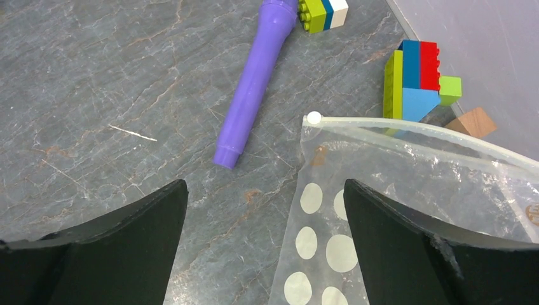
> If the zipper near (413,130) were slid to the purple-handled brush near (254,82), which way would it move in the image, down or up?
up
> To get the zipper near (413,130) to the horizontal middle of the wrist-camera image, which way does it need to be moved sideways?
left
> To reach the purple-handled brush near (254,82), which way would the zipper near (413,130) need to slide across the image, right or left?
left
